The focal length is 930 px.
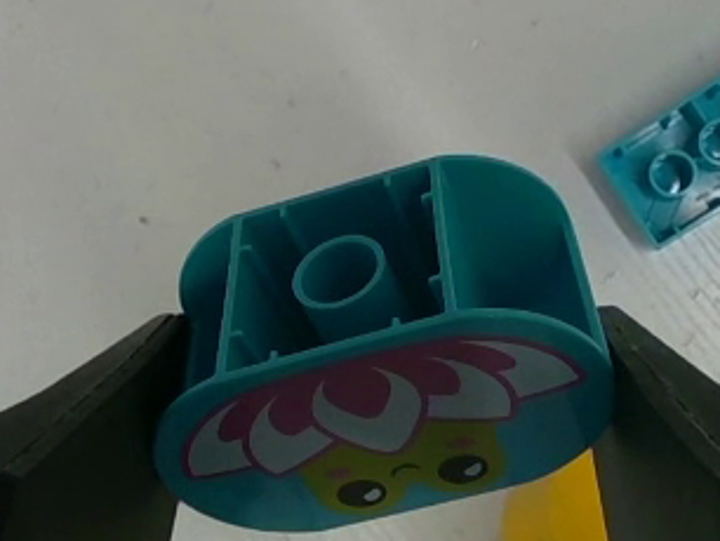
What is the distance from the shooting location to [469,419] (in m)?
0.12

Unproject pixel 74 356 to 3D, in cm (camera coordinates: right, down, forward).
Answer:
(-9.4, 2.8, 31.6)

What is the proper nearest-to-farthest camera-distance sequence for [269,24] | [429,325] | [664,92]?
[429,325] < [664,92] < [269,24]

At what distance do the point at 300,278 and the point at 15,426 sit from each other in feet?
0.13

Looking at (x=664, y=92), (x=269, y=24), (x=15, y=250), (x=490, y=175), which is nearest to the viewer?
(x=490, y=175)

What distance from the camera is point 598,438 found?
0.14 meters

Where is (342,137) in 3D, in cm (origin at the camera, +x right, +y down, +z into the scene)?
(-0.5, -4.2, 29.4)

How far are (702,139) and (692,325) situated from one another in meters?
0.06

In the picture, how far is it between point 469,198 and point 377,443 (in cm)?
3.6

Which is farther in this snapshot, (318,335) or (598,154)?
(598,154)

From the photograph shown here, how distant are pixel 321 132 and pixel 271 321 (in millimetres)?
172

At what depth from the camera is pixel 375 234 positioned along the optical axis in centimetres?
13.3

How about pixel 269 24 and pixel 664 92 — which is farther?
pixel 269 24

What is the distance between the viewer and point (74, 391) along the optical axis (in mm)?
112

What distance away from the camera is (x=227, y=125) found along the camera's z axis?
30.3 centimetres

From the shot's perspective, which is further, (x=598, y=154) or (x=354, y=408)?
(x=598, y=154)

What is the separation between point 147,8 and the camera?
0.31 meters

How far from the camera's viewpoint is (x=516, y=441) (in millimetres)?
129

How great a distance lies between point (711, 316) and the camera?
0.881 feet

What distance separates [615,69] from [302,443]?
0.19 metres

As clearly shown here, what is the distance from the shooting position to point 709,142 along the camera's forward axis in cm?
25.4

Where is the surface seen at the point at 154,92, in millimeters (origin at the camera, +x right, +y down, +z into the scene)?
(-67, -59, 309)

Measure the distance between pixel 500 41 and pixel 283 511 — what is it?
0.19m
